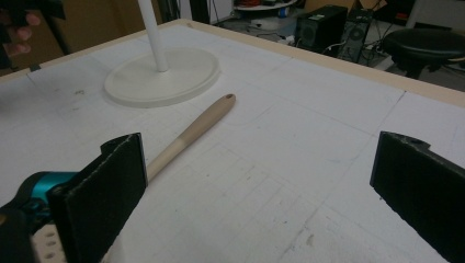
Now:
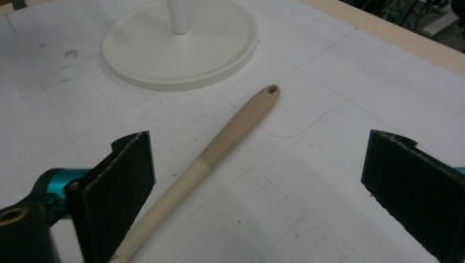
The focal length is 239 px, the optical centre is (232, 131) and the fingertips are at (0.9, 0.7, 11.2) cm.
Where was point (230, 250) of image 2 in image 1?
[202, 191]
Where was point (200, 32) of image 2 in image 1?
[177, 69]
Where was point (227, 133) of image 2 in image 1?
[197, 123]
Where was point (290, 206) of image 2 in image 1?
[243, 162]
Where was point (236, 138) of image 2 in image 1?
[204, 126]
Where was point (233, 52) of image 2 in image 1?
[201, 78]
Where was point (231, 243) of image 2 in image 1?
[202, 187]
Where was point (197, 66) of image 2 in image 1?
[176, 89]
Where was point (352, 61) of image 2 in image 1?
[289, 77]
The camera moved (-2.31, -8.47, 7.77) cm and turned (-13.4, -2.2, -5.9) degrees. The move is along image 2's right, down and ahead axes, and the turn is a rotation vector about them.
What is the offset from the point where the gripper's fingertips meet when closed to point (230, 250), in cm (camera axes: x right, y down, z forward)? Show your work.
Same point in image 1: (202, 191)
Lens distortion: small
Without the rotation = (202, 191) rotated by (13.4, 2.2, 5.9) degrees = (209, 131)
Disparity in y = 131 - 250 = -119 px
Pixels from centre = 131 - 131 = 0 px
Depth = (focal length * move down - pixels from centre * move ahead) / disparity = (239 * (-8.47) - 0 * 7.77) / (-119) = (-2024.33 - 0) / (-119) = -2024.33 / (-119) = 17.0 cm
Right of the camera = (x - centre x) * depth / focal length = (230 - 232) * 17.0 / 239 = -0.1 cm
Down from the camera = (y - centre y) * depth / focal length = (250 - 131) * 17.0 / 239 = 8.5 cm
From the fingertips = (right, down, depth) - fingertips = (-0.1, 8.5, 17.0) - (0.9, 0.7, 11.2) = (-1.0, 7.8, 5.8) cm
Between the fingers? no
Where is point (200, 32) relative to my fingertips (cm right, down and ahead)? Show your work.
Same point in image 1: (177, 69)
Lens distortion: small
Without the rotation = (177, 69) rotated by (13.4, 2.2, 5.9) degrees = (192, 0)
Disparity in y = 0 - 32 = -32 px
Pixels from centre = 0 - 131 = -131 px
Depth = (focal length * move down - pixels from centre * move ahead) / disparity = (239 * (-8.47) - (-131) * 7.77) / (-32) = (-2024.33 - (-1017.87)) / (-32) = -1006.46 / (-32) = 31.5 cm
Right of the camera = (x - centre x) * depth / focal length = (200 - 232) * 31.5 / 239 = -4.2 cm
Down from the camera = (y - centre y) * depth / focal length = (32 - 131) * 31.5 / 239 = -13.0 cm
From the fingertips = (right, down, depth) - fingertips = (-4.2, -13.0, 31.5) - (0.9, 0.7, 11.2) = (-5.1, -13.7, 20.3) cm
Between the fingers? no
